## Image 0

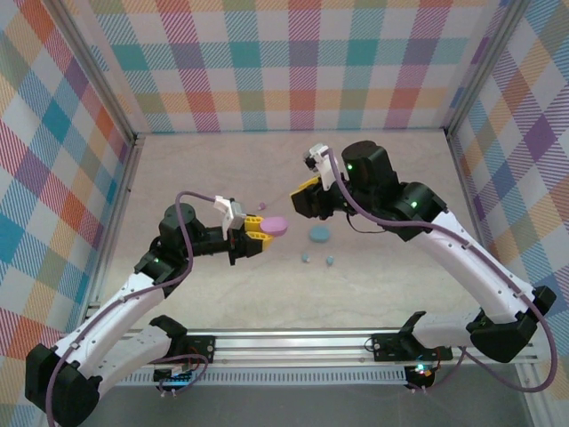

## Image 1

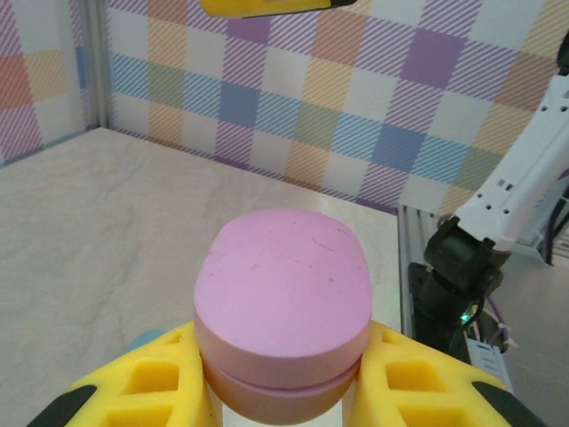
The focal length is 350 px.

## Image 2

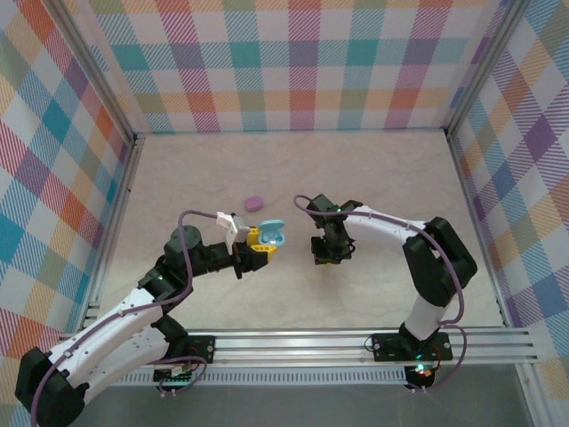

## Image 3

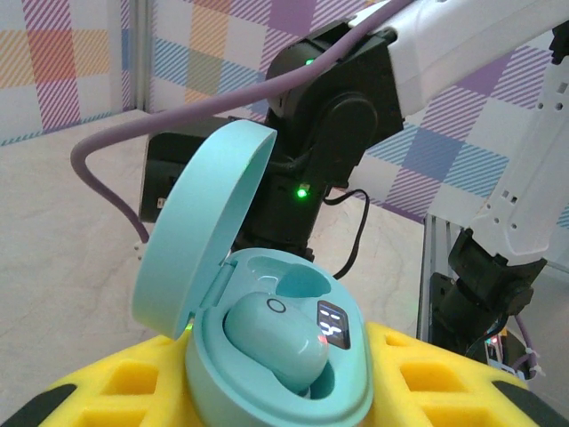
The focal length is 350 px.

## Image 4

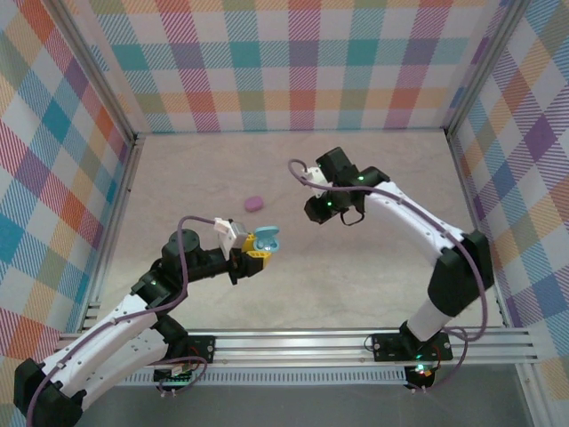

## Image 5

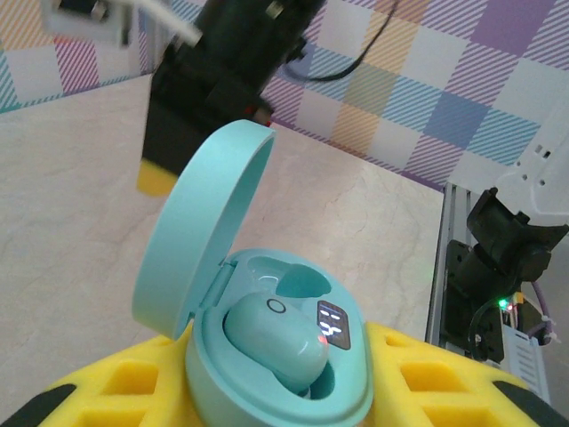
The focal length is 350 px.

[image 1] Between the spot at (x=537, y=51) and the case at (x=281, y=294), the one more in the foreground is the case at (x=281, y=294).
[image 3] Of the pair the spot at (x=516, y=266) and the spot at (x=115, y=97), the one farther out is the spot at (x=115, y=97).
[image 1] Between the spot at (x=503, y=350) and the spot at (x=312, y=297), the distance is 53.2 centimetres.
